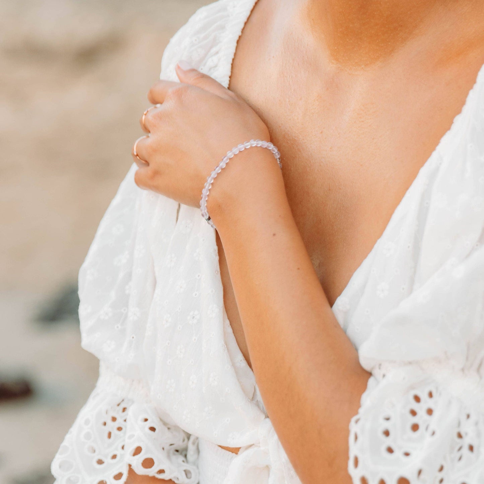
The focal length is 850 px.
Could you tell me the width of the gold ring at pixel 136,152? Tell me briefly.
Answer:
Around 1.8 centimeters across.
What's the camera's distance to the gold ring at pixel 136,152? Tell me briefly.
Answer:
Roughly 61.2 centimeters.
